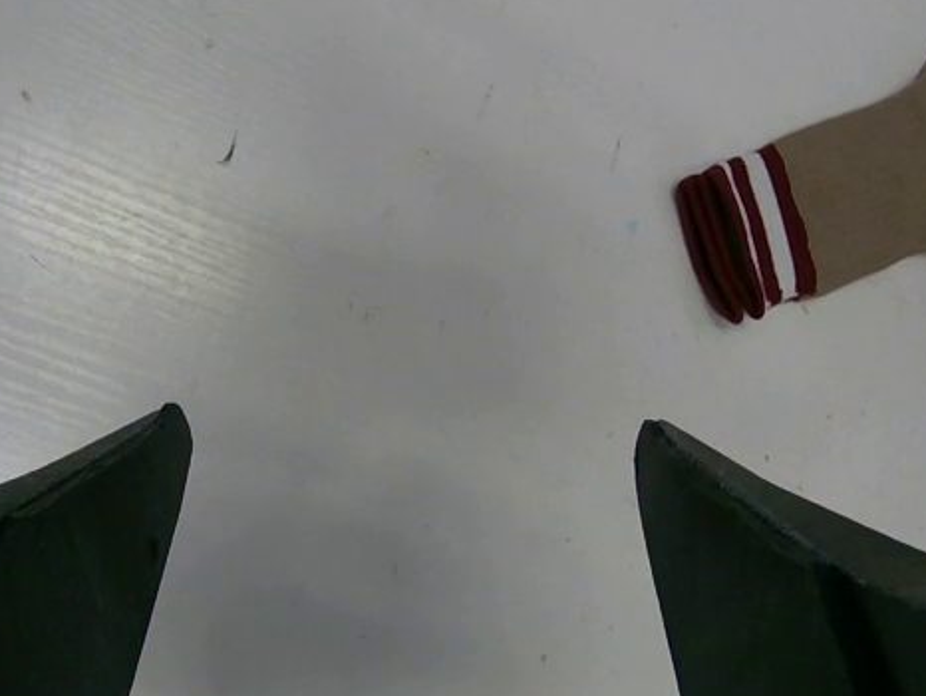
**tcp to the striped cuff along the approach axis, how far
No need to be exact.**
That'd be 184 millimetres.

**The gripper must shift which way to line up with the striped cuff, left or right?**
From what I can see, right.

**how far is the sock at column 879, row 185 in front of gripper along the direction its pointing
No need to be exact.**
Something like 225 millimetres.

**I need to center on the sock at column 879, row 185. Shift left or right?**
From what I can see, right.

